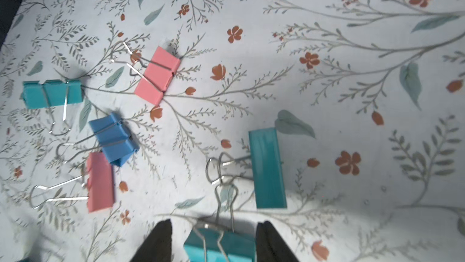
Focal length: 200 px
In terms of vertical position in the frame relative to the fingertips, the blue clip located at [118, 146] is further up.
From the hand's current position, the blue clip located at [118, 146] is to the left.
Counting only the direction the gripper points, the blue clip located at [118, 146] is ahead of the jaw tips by 10.1 cm.
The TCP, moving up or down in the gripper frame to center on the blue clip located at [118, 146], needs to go 2.5 cm down.
